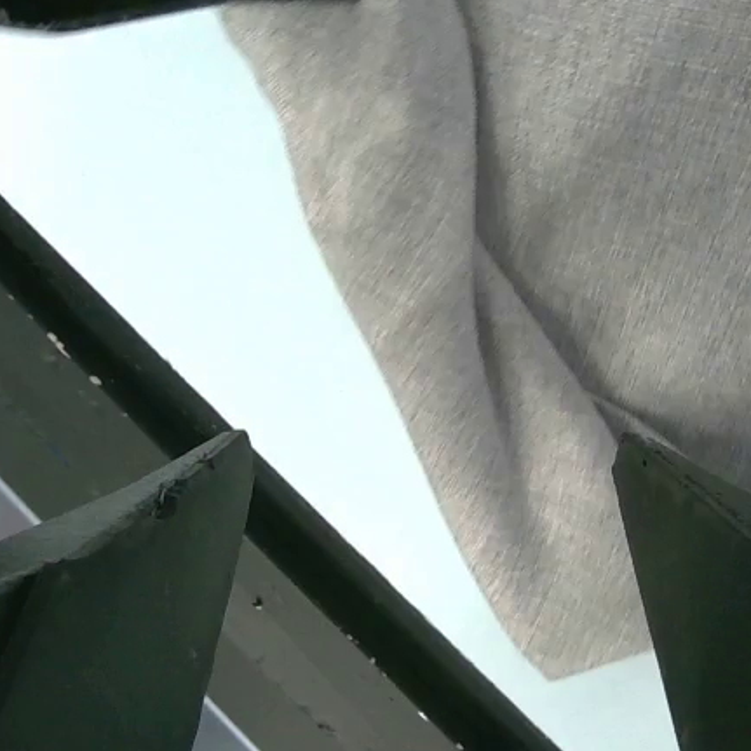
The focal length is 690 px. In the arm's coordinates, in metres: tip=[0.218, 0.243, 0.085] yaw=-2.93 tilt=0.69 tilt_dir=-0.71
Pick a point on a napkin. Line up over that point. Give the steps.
Napkin: pixel (711, 206)
Spot straight below the gripper: (533, 342)
Error right in the image ≈ 0.045 m
Error up in the image ≈ 0.043 m
Image right, in the arm's axes = (cos(yaw), sin(yaw)) = (cos(-2.93), sin(-2.93)) = (-0.978, -0.210)
Image up, in the arm's axes = (-sin(yaw), cos(yaw)) = (0.210, -0.978)
Move = error right * image right + error up * image up = 0.045 * (-0.978, -0.210) + 0.043 * (0.210, -0.978) = (-0.035, -0.052) m
Target = tip + move = (0.218, 0.243) + (-0.035, -0.052) = (0.183, 0.191) m
Distance to move = sqrt((-0.035)^2 + (-0.052)^2) = 0.063 m
Lined up already (within 0.02 m)? 0.063 >= 0.02, so no
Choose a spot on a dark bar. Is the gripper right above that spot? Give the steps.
Dark bar: pixel (135, 398)
Spot straight below the gripper: (533, 342)
Error right in the image ≈ -0.192 m
Error up in the image ≈ -0.057 m
Image right, in the arm's axes = (cos(yaw), sin(yaw)) = (cos(-2.93), sin(-2.93)) = (-0.978, -0.210)
Image up, in the arm's axes = (-sin(yaw), cos(yaw)) = (0.210, -0.978)
Move = error right * image right + error up * image up = -0.192 * (-0.978, -0.210) + (-0.057) * (0.210, -0.978) = (0.176, 0.096) m
Target = tip + move = (0.218, 0.243) + (0.176, 0.096) = (0.394, 0.339) m
Distance to move = sqrt(0.176^2 + 0.096^2) = 0.200 m
Lined up (within 0.02 m)? 0.200 >= 0.02, so no
